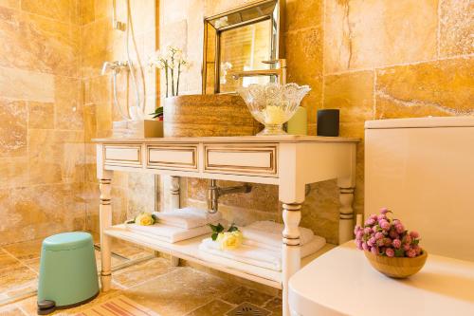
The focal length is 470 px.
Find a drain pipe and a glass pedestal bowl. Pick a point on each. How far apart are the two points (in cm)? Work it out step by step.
Drain pipe: at (222, 192), depth ~ 170.2 cm
Glass pedestal bowl: at (273, 104), depth ~ 139.7 cm
Difference in the image plane ~ 32.1 cm
Depth difference = 170.2 - 139.7 = 30.5 cm
Distance = sqrt(difference in the image plane**2 + depth difference**2) = sqrt(32.1**2 + 30.5**2) = 44.3 cm
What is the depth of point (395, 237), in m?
1.09
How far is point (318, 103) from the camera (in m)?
1.63
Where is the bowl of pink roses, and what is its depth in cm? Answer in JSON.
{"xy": [390, 246], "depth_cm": 109.1}
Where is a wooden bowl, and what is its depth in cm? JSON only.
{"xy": [396, 265], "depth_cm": 106.3}
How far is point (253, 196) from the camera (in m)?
1.82
